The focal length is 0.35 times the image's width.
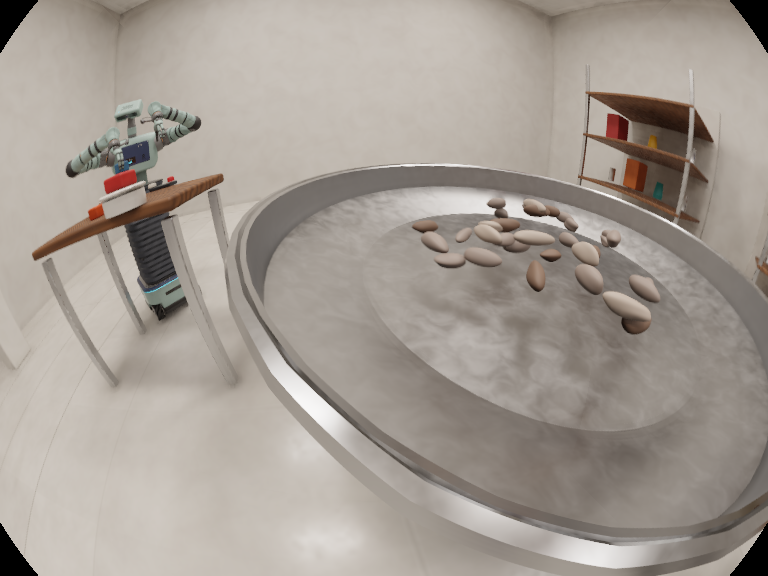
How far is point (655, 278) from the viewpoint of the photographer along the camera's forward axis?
73.5cm

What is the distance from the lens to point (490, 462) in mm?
248

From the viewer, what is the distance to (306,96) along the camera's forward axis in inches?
140.27

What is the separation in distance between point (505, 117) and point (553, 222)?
189.35 inches

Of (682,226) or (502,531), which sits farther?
(682,226)

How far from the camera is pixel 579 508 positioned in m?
0.164

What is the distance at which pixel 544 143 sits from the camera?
4914mm

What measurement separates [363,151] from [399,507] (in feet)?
16.070

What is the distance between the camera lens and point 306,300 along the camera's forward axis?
20.52 inches

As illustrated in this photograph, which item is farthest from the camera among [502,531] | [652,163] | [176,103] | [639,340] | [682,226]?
[176,103]

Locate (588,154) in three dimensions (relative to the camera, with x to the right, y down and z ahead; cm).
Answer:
(423.9, -276.7, 401.1)

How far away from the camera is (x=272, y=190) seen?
167.27 inches

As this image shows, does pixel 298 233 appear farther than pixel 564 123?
No

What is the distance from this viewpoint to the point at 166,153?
3277 mm

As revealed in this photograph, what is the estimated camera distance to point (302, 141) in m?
3.957

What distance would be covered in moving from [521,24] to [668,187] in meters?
4.491

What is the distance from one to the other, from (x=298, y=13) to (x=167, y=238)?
488.3 centimetres

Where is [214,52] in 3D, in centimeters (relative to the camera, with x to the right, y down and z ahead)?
(-281.9, -391.7, 264.1)

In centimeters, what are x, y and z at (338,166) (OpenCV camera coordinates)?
(-79.0, -210.9, 434.1)

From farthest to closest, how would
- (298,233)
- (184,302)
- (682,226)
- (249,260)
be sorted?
(682,226) > (184,302) > (298,233) > (249,260)

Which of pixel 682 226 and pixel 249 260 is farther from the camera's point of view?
pixel 682 226

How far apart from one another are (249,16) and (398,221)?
4.992 meters

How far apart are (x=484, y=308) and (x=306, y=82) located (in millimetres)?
4676
